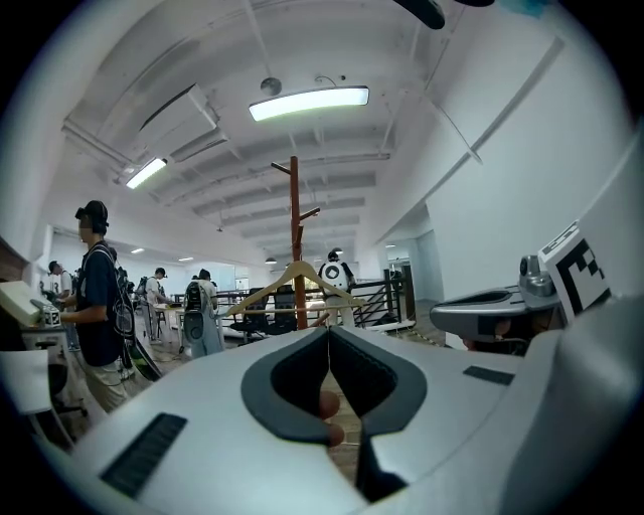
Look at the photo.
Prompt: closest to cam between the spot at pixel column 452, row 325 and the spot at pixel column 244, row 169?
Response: spot at pixel column 452, row 325

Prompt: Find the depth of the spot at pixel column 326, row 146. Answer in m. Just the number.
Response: 2.28

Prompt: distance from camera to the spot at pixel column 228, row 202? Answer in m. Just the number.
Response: 3.51

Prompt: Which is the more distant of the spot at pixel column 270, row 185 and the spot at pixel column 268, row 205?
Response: spot at pixel column 268, row 205

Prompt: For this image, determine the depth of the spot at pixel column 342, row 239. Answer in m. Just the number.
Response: 5.10

